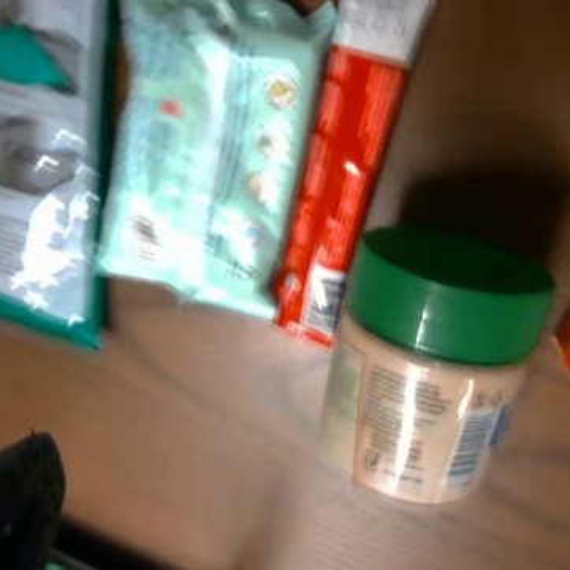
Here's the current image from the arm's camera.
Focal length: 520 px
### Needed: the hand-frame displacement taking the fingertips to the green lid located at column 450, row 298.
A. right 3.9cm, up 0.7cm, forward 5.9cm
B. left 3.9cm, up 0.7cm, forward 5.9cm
A

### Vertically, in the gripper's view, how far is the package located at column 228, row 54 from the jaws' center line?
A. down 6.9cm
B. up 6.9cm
B

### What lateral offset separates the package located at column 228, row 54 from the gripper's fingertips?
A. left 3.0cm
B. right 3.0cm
A

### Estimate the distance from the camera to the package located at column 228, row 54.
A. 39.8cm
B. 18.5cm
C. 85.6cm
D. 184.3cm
B

